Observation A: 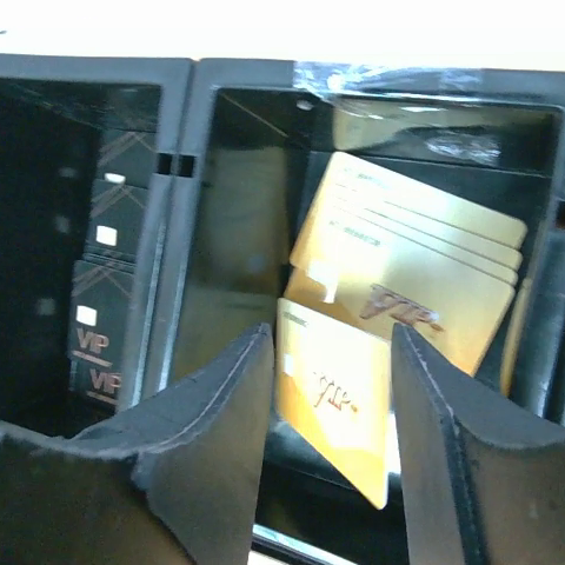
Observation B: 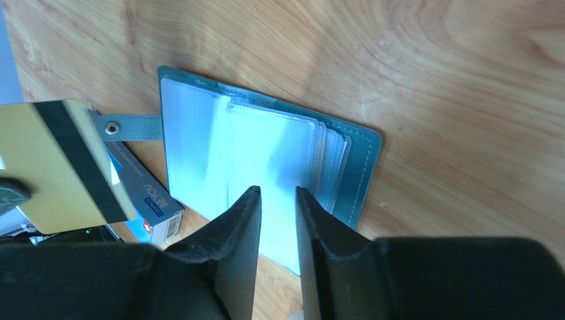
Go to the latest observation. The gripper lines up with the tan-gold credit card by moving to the left.
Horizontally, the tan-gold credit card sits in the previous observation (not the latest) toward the right.
